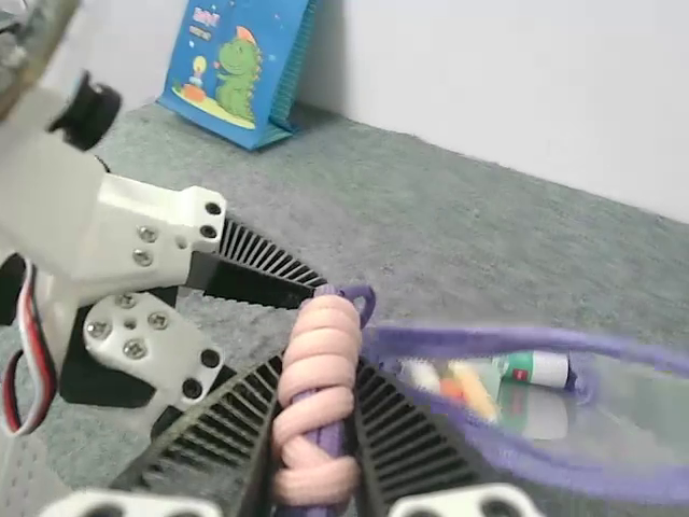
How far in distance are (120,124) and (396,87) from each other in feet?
1.242

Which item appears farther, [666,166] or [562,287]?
[666,166]

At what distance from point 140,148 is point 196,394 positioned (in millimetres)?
547

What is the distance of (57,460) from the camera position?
0.297 meters

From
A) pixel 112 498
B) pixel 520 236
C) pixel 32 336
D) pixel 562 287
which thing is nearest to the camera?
pixel 112 498

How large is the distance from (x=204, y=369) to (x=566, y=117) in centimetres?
46.6

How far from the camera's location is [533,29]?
465 millimetres

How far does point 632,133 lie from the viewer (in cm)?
46.2

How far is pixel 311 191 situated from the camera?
0.524 m

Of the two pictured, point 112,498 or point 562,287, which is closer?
point 112,498

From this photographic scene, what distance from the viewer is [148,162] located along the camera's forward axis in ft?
1.908

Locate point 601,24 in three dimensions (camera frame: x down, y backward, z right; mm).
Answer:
(-208, -430, 218)

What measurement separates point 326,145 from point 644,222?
357 millimetres

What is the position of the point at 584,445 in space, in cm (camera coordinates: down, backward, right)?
(11.3, -29.7, 14.0)

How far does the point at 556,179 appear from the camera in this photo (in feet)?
1.740

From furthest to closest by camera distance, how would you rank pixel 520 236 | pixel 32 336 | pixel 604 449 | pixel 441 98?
1. pixel 441 98
2. pixel 520 236
3. pixel 604 449
4. pixel 32 336

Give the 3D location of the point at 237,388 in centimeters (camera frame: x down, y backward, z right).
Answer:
(2.8, -10.5, -2.5)

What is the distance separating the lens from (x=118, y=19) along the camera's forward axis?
841 mm

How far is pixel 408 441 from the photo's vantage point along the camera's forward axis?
0.303 ft

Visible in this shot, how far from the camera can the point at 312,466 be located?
9.3 cm

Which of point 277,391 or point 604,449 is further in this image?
point 604,449

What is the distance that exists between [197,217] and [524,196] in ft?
1.382

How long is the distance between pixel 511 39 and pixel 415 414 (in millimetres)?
479
